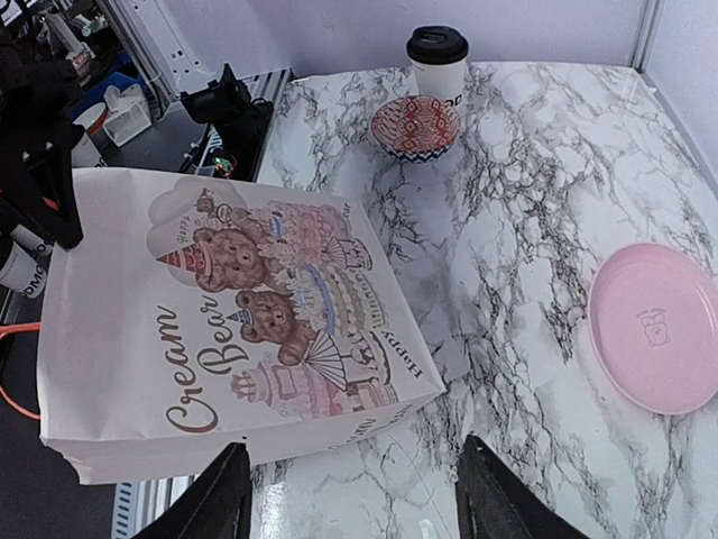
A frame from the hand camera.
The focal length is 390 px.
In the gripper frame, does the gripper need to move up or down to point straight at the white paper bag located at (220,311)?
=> Move the gripper down.
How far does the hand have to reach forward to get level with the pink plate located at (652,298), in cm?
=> About 23cm, forward only.
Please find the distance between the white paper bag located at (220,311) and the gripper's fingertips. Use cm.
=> It's 17cm.
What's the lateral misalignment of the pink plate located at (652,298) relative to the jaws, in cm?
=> Something like 34cm to the right.
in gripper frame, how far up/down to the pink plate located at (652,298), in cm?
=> Go 10cm down.
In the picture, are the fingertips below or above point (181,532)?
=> In the picture, the fingertips are above point (181,532).
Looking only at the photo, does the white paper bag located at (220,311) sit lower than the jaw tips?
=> No.
